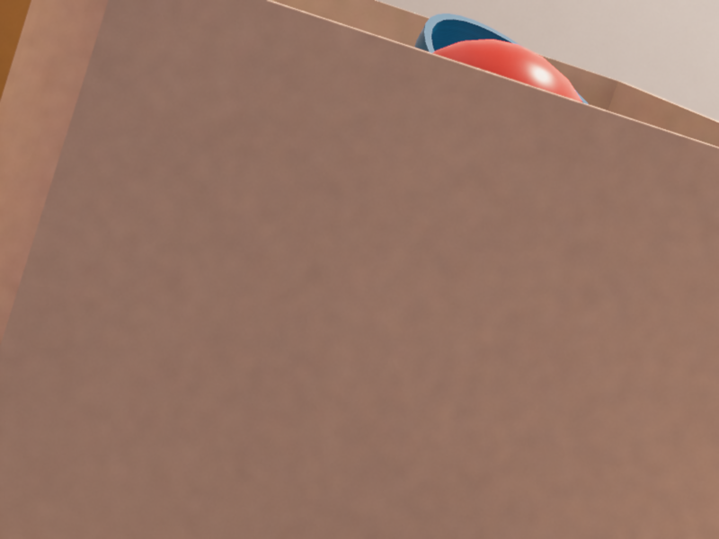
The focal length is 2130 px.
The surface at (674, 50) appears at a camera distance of three thousand four hundred forty-four millimetres.
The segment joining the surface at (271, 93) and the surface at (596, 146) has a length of eighty-seven millimetres.
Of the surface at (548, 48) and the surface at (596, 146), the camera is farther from the surface at (548, 48).
